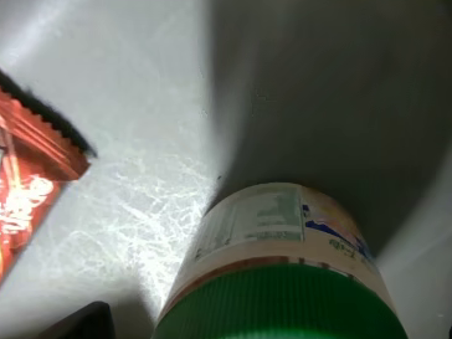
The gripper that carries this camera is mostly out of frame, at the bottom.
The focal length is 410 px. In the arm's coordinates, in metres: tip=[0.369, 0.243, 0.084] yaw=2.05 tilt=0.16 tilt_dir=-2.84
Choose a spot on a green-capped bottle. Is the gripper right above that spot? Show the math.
Green-capped bottle: pixel (277, 239)
Going straight down, the gripper lands at: (276, 325)
Error right in the picture ≈ 0.001 m
Error up in the picture ≈ 0.017 m
Picture right, in the arm's axes = (cos(yaw), sin(yaw)) = (cos(2.05), sin(2.05)) = (-0.461, 0.887)
Picture up, in the arm's axes = (-sin(yaw), cos(yaw)) = (-0.887, -0.461)
Move = error right × picture right + error up × picture up = 0.001 × (-0.461, 0.887) + 0.017 × (-0.887, -0.461) = (-0.016, -0.007) m
Goal = tip + move = (0.369, 0.243) + (-0.016, -0.007) = (0.353, 0.236) m
Length of the move = √((-0.016)² + (-0.007)²) = 0.017 m
Lined up (within 0.02 m)? 0.017 < 0.02, so yes
